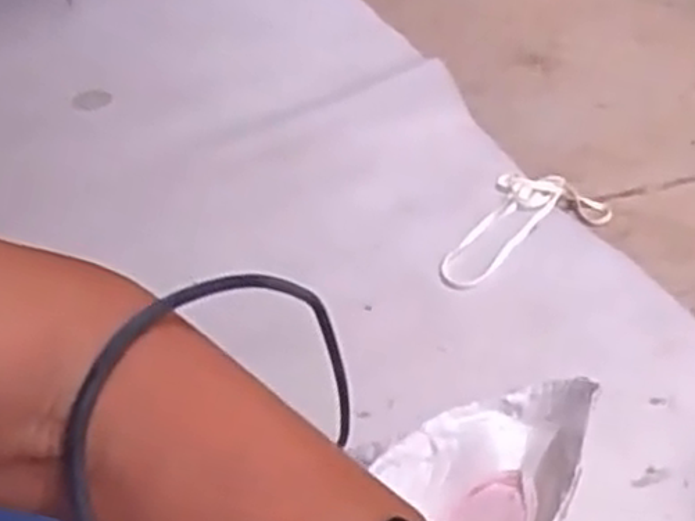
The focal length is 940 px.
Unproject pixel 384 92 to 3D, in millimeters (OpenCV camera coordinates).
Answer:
(67, -238, 1430)

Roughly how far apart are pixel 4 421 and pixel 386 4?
55.76 inches

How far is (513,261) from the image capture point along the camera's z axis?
1142 millimetres

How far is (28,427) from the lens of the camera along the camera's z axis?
0.301 meters

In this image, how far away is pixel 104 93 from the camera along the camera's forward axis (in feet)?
4.942

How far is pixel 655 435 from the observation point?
91.4 centimetres

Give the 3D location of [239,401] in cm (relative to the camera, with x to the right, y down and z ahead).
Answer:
(-3.2, 4.6, 30.9)

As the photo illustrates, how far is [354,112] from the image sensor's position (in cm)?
142.4

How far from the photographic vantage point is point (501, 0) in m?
1.593

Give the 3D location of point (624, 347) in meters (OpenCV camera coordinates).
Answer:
(0.310, 0.094, 1.009)

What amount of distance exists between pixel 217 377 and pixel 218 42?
1344 mm

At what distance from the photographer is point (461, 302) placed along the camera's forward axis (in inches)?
43.43

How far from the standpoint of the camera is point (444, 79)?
139.6 centimetres

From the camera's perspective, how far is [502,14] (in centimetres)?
155.8

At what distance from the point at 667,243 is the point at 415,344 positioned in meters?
0.347

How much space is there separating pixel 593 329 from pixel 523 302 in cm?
9.2
